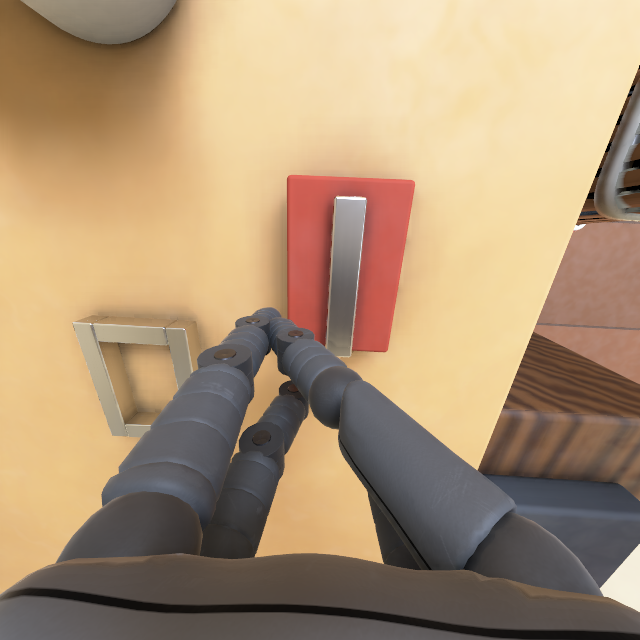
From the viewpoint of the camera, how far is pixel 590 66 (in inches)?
5.81

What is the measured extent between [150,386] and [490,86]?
1.236ft

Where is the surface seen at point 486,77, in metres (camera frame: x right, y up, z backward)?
(0.107, 0.156, -0.151)

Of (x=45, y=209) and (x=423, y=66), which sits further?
(x=45, y=209)

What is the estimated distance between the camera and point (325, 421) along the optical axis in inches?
2.74

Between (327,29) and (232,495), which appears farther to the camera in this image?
(327,29)

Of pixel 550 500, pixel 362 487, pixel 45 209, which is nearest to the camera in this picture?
pixel 45 209

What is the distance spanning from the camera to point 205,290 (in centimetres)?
20.9

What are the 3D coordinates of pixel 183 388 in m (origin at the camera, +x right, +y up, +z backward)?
(-0.037, -0.019, -0.065)

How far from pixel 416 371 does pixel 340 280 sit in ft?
0.438

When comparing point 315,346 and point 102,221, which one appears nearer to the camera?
point 315,346

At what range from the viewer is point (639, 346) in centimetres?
115.2

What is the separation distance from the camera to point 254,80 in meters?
0.156

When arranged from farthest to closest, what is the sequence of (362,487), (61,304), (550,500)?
(550,500), (362,487), (61,304)

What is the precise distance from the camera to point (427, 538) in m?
0.038

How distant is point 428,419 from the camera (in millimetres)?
250

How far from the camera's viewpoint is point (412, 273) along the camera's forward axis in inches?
7.75

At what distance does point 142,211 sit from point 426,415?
0.321 metres

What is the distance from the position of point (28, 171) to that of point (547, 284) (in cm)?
42.1

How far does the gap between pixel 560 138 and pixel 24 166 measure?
1.279 ft

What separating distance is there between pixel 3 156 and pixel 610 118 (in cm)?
43.2

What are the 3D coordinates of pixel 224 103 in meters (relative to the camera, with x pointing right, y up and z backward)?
(-0.065, 0.148, -0.161)

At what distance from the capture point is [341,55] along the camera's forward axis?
0.493ft
